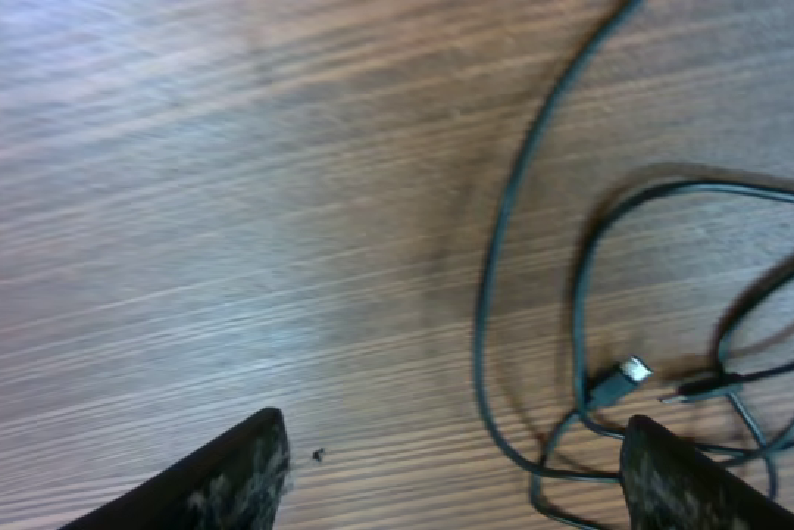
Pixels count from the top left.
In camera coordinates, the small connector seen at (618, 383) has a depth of 162 mm.
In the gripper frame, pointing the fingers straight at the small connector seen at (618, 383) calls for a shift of 54 mm right and 35 mm down.
